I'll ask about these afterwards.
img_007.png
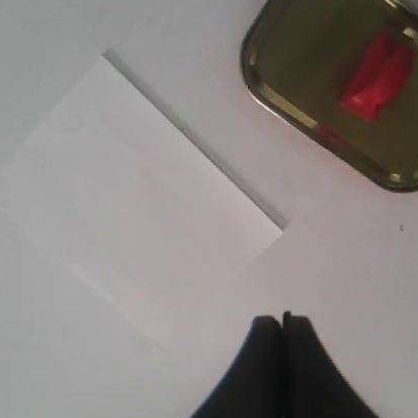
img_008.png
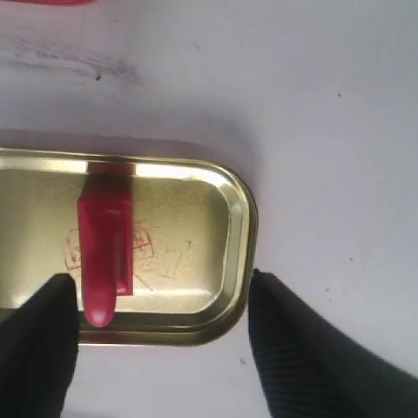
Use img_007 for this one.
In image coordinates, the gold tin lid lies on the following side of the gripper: right.
